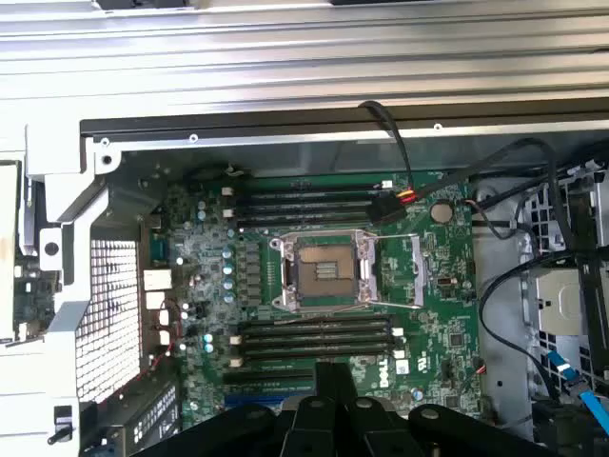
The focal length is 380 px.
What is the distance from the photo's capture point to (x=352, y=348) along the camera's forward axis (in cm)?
35.5

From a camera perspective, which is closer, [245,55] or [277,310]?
[277,310]

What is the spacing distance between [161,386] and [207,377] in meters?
0.050

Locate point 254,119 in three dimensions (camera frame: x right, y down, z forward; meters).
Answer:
(-0.028, -0.064, 0.211)

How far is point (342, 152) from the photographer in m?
0.289

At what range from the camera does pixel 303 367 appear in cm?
35.6

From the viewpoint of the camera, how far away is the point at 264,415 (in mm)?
100

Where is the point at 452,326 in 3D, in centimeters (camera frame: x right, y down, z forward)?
(14.3, 9.0, 35.8)

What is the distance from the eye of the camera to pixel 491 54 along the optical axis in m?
0.384

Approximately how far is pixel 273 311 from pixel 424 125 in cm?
22.3

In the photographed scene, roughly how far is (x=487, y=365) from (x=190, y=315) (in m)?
0.295

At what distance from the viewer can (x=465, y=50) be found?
0.385 meters

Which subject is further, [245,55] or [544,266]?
[245,55]

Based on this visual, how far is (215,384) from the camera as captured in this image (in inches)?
14.00

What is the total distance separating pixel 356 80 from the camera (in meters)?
0.383

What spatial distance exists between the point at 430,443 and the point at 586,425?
275 mm

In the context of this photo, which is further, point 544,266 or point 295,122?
point 544,266

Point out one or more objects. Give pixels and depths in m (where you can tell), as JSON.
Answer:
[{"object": "loose cable", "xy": [402, 147]}, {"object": "motherboard", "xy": [428, 324], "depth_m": 0.358}]
